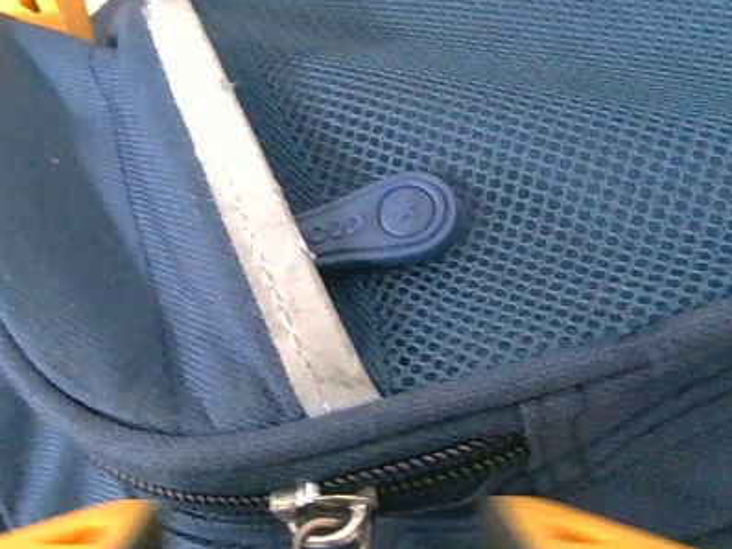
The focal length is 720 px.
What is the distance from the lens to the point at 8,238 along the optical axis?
11.7 cm

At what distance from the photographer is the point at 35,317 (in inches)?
4.48

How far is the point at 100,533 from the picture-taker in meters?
0.08

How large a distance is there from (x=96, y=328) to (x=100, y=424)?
0.02 m

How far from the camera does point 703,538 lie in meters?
0.12

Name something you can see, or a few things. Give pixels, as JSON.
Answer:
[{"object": "metal zip slider", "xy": [329, 529]}]

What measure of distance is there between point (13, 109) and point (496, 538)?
0.387 feet

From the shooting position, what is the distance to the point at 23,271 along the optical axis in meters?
0.12

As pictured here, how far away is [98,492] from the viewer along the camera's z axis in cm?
12.8

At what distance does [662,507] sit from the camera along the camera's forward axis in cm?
11.6

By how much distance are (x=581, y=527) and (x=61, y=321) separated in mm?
84

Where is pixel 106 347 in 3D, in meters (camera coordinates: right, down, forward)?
(-0.043, 0.012, 0.116)

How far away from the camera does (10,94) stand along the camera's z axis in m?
0.14

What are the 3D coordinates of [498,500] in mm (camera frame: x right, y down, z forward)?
(17, 29, 94)
